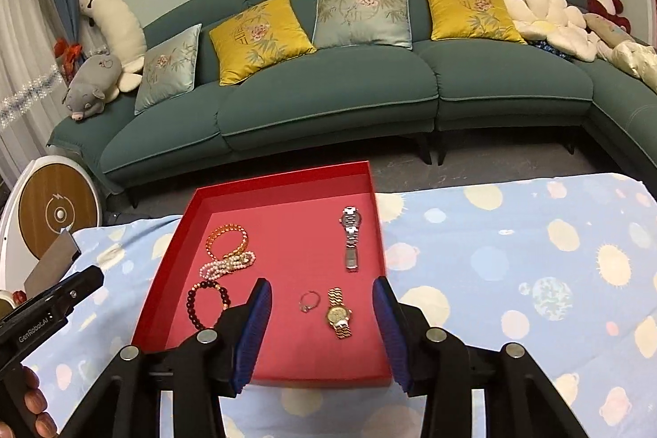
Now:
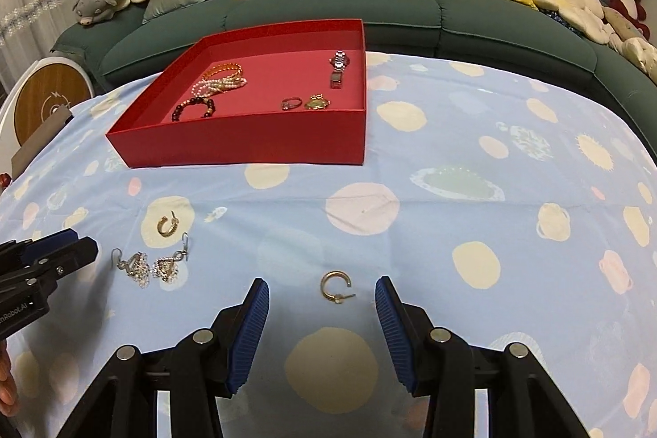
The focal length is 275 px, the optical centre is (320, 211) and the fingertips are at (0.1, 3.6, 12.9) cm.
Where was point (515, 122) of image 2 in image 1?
[538, 274]
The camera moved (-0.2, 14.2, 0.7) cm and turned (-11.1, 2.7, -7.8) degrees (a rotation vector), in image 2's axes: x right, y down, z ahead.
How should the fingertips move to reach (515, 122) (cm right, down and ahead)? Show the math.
In image 1: (538, 274)
Lens distortion: too large to triangulate
Depth ≈ 22.5 cm
Right of the camera ≈ 20.5 cm
Down from the camera ≈ -9.3 cm
From the fingertips = (right, down, depth) − fingertips = (20.5, -9.3, 22.5) − (0.1, 3.6, 12.9) = (20.4, -12.9, 9.6) cm
Between the fingers? no
